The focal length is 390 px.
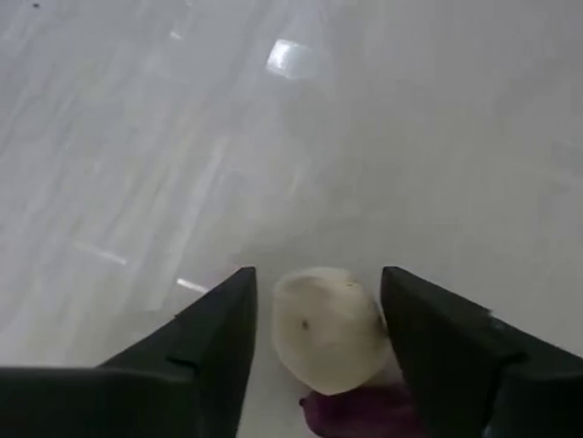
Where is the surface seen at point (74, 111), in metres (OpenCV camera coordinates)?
(-0.071, -0.035, 0.127)

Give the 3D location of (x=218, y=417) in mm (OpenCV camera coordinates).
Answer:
(-13, 35, 68)

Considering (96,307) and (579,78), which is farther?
(579,78)

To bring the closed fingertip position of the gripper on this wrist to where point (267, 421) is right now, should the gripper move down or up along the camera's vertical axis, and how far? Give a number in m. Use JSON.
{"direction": "down", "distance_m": 0.040}

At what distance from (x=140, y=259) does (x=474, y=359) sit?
3.77 inches

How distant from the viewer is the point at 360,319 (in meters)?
0.099

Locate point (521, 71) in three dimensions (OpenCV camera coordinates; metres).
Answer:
(0.082, -0.052, 0.141)

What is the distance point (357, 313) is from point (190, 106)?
0.085 metres

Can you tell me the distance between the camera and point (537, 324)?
0.416 ft

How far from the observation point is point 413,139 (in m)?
0.134

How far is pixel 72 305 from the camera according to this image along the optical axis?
0.117 m

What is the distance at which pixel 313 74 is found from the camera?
0.135m

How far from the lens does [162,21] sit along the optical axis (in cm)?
13.4

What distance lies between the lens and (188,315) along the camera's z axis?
2.97 inches

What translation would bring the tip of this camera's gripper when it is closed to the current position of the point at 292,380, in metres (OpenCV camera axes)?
(-0.007, 0.028, 0.009)

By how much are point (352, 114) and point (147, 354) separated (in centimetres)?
10.2

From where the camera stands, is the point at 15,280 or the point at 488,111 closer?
the point at 15,280

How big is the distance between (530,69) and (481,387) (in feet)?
0.407

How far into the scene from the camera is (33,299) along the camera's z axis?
117mm

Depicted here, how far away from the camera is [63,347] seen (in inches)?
4.54

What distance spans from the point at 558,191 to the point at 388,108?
2.52 inches

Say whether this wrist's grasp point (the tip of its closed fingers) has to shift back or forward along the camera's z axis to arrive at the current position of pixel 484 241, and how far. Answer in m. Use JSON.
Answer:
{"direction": "forward", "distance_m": 0.020}

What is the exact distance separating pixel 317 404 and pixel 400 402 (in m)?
0.022

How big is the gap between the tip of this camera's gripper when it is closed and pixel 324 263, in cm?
1.7
